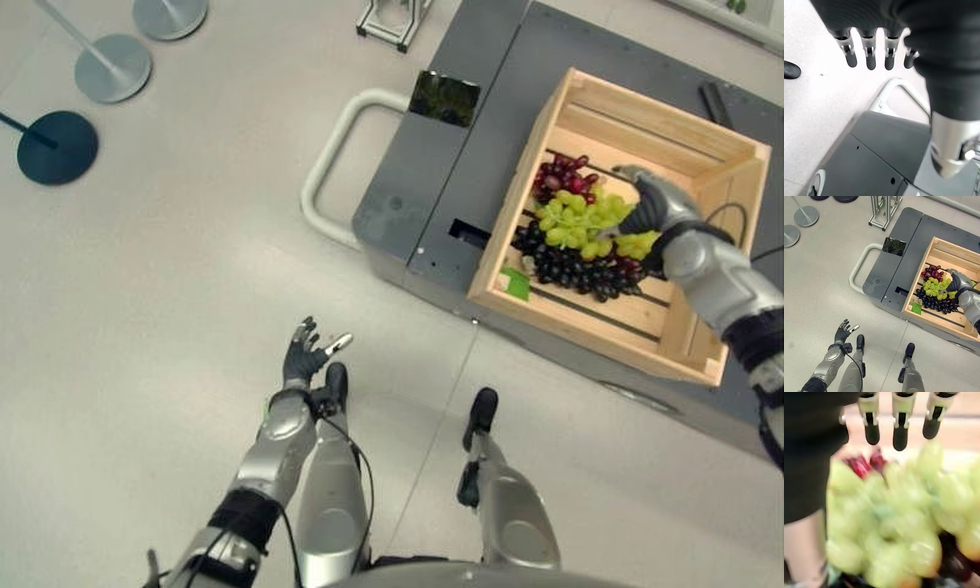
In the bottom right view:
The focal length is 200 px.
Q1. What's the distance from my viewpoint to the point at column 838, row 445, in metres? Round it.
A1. 0.06 m

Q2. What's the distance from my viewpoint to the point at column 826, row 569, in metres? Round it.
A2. 0.09 m

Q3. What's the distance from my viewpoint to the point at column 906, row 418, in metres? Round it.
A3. 0.16 m

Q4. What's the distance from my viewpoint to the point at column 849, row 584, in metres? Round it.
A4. 0.15 m

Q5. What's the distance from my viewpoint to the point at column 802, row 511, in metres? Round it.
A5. 0.06 m

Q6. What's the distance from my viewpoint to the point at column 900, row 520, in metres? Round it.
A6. 0.14 m

